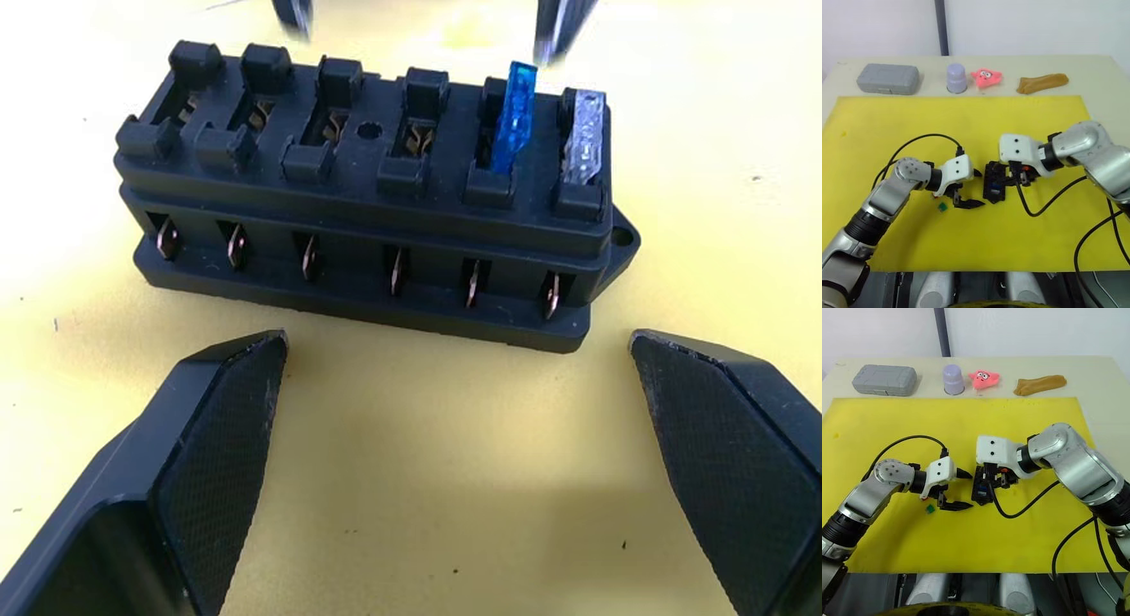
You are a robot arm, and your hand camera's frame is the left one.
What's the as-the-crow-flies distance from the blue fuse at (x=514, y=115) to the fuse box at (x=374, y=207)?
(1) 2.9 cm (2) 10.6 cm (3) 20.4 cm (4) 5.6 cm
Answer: 1
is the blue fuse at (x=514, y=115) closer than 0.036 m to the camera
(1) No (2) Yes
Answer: 1
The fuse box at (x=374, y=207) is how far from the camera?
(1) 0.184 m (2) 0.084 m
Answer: 2
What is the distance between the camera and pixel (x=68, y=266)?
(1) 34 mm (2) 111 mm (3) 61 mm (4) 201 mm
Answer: 2
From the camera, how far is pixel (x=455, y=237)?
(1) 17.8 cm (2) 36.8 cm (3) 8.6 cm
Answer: 3
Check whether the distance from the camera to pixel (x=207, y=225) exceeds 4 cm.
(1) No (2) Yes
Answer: 2
